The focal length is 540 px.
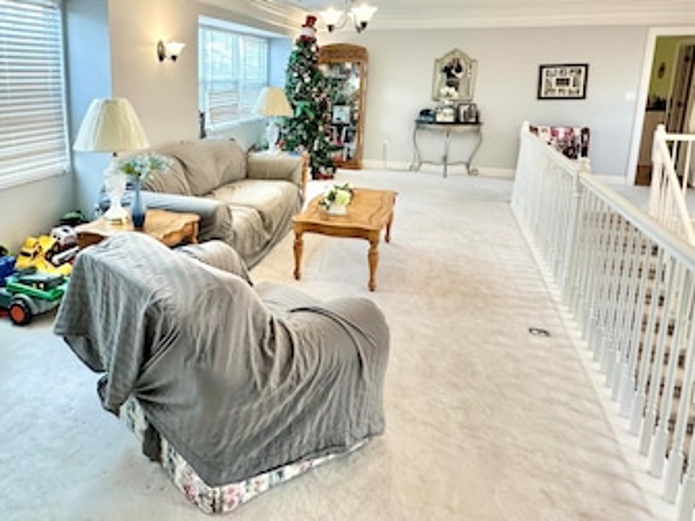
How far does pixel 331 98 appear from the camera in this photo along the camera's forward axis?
25.9 ft

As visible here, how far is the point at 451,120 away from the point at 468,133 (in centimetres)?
39

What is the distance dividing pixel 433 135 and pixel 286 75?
2.49m

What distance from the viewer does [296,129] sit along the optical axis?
23.6ft

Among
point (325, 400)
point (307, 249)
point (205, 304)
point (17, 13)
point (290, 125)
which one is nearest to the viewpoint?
point (205, 304)

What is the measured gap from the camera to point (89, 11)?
11.4 feet

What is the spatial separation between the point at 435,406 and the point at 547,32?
21.8 feet

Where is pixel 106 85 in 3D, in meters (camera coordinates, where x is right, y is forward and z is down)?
(-1.82, 3.65, -1.32)

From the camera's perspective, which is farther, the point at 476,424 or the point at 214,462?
the point at 476,424

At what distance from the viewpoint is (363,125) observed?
8.52 meters

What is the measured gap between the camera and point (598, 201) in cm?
325

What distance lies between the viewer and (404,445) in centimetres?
243

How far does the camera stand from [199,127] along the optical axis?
5.26 m

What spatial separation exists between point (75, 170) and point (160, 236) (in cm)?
158

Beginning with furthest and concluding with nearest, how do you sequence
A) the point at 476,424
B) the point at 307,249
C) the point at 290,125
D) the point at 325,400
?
the point at 290,125 → the point at 307,249 → the point at 476,424 → the point at 325,400

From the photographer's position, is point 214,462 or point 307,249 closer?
point 214,462

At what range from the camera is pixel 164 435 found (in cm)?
191

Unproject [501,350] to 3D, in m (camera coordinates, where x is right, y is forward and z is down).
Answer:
(0.79, 3.31, 0.45)

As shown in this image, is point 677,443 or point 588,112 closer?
point 677,443

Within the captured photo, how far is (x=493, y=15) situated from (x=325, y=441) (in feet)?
23.3

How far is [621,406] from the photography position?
280 centimetres

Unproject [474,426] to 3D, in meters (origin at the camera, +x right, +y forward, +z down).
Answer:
(0.50, 2.62, 0.68)

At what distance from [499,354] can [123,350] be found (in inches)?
85.0
